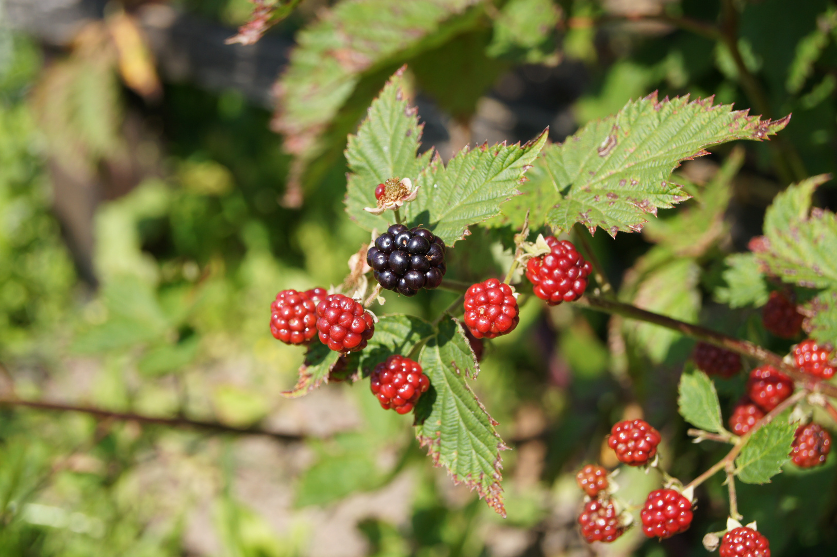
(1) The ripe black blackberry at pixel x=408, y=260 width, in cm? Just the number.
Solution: 2
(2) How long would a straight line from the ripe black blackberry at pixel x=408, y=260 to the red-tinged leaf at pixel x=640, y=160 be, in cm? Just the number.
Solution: 7
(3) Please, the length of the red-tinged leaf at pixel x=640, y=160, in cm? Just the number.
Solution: 7
